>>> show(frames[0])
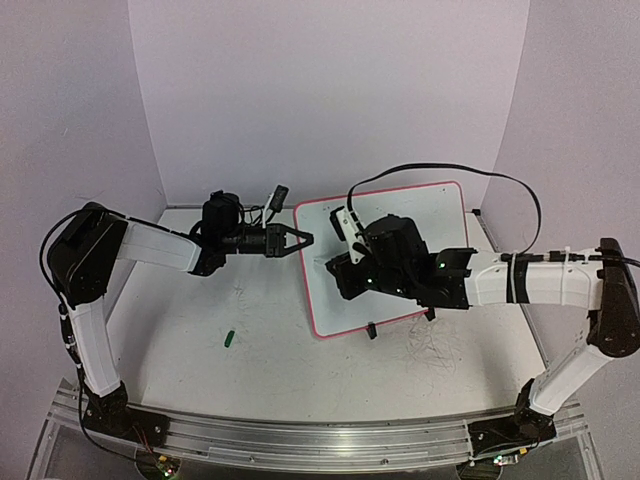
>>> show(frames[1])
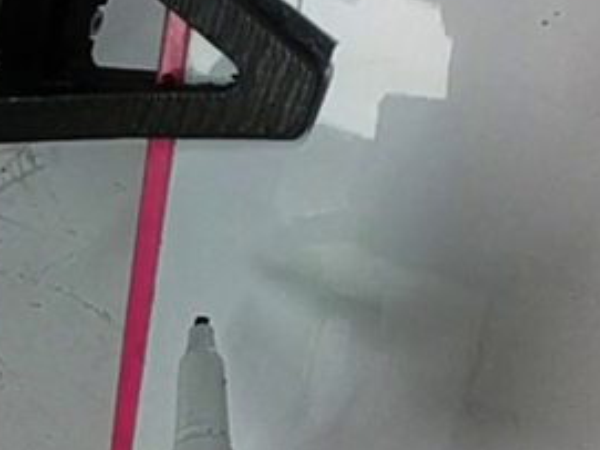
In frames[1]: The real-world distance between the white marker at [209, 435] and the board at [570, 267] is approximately 7.7 cm.
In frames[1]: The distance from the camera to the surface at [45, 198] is 37.0 cm.
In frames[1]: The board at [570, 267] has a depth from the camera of 14.3 cm.
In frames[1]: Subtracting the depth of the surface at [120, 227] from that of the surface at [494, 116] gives -22.5 cm.
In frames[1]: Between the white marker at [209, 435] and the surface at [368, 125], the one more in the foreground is the white marker at [209, 435].
